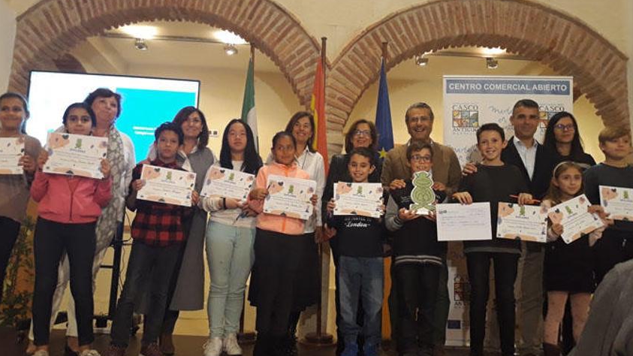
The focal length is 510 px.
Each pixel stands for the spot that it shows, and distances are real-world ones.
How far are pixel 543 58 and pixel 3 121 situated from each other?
16.1 feet

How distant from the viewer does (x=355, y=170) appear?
3.41 meters

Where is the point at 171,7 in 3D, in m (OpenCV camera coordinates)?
(-1.43, -1.68, 4.99)

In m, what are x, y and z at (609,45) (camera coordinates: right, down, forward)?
(2.97, -1.34, 5.15)

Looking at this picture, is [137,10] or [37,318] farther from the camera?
[137,10]

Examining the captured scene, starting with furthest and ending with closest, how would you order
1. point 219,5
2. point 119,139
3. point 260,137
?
point 260,137, point 219,5, point 119,139

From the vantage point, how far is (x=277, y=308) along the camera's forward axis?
3157 mm

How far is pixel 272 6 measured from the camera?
5.06 meters

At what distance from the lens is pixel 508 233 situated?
10.7 feet

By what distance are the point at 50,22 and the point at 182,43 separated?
2406mm

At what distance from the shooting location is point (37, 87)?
199 inches

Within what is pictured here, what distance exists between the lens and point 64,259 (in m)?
3.45

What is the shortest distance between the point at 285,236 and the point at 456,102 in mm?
2217

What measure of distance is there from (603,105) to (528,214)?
2659 mm

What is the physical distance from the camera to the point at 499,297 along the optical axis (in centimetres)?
329

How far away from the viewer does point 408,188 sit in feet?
11.0

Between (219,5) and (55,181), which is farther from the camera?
(219,5)

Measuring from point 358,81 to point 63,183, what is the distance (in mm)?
2921

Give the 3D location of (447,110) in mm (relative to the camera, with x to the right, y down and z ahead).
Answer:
(1162, -598, 4520)

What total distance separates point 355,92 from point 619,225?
2.54 meters

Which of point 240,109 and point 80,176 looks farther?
point 240,109

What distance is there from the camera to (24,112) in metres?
3.29

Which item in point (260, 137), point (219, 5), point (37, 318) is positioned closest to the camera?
point (37, 318)
